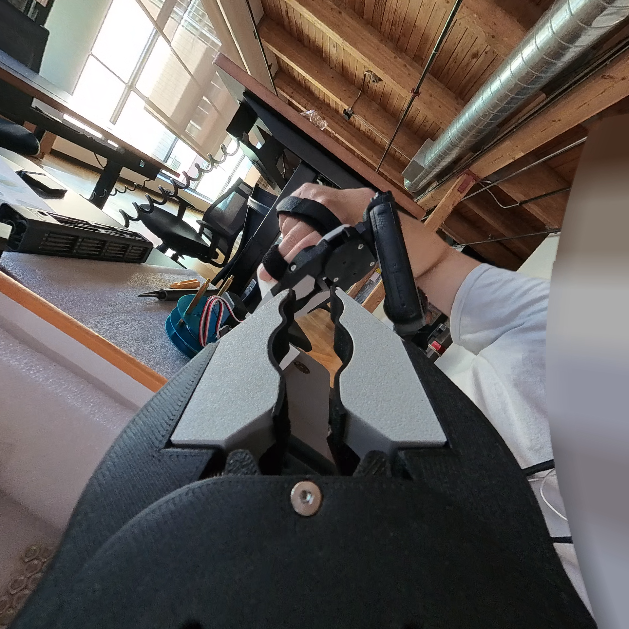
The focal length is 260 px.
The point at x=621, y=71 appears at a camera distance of 165.2 centimeters.
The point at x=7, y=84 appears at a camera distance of 95.9 centimeters.
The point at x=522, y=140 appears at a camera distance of 251.8 centimeters.
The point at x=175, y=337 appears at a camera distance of 28.4 centimeters.
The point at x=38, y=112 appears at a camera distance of 109.0 centimeters.
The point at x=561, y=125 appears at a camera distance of 216.3 centimeters.
